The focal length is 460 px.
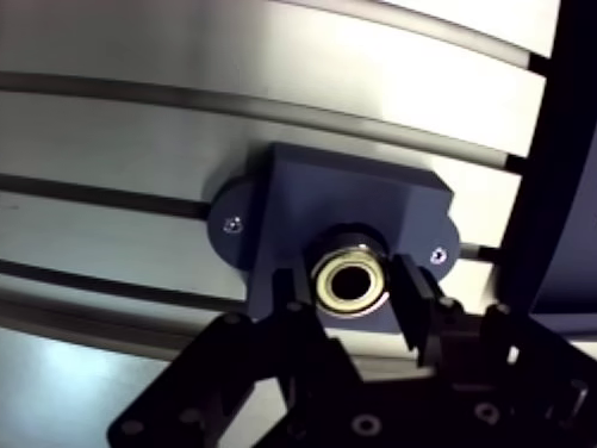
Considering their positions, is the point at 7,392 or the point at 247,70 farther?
the point at 7,392

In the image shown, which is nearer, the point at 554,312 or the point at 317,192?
the point at 317,192

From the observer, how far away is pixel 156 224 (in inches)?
7.97

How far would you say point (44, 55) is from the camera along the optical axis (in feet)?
0.533

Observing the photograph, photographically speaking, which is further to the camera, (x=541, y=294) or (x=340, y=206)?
(x=541, y=294)

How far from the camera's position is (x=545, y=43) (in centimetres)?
17.6

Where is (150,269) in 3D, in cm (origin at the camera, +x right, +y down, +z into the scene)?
(-7.1, 2.2, 21.3)

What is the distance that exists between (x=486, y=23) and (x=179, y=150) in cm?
14.4

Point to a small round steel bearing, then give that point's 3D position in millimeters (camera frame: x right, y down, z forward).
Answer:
(352,281), at (21, 23, 182)

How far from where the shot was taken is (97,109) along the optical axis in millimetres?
176

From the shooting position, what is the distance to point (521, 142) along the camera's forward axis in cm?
19.7

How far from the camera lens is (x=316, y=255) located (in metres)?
0.178

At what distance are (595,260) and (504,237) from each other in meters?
0.065

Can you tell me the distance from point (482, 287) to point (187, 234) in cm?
15.6

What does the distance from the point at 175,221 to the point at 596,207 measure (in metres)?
0.218

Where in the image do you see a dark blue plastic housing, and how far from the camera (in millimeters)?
(362, 204), 179 millimeters

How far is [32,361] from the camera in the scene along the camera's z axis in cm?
22.0

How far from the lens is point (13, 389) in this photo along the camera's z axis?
0.229m

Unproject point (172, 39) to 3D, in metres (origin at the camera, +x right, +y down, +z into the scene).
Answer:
(-0.049, -0.074, 0.167)

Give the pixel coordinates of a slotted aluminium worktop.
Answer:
[66, 144]
